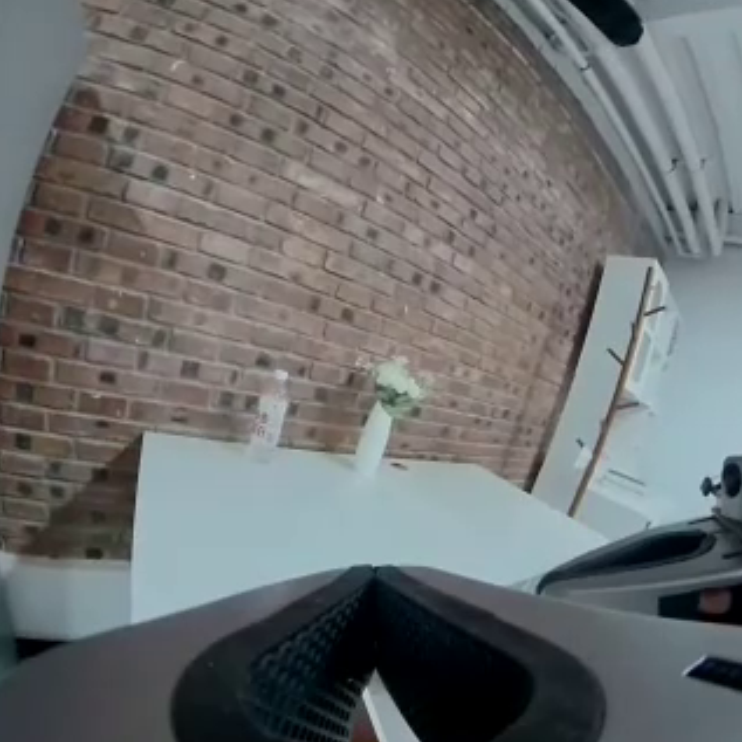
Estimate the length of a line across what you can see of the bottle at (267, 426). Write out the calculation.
Actual size ≈ 20.5 cm
Edge pixels: (260, 457), (281, 371)
Size in the image = √((281 − 260)² + (457 − 371)²) = 89 px
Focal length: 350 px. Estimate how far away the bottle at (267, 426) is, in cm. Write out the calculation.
Depth = focal length × actual size ÷ size in the image = 350 × 20.5 ÷ 89 = 80.6 cm
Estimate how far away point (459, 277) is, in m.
1.14
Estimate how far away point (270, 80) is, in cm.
66.0
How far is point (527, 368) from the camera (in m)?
1.50
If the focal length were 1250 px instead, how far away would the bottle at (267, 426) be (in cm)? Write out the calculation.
Depth = focal length × actual size ÷ size in the image = 1250 × 20.5 ÷ 89 = 287.9 cm
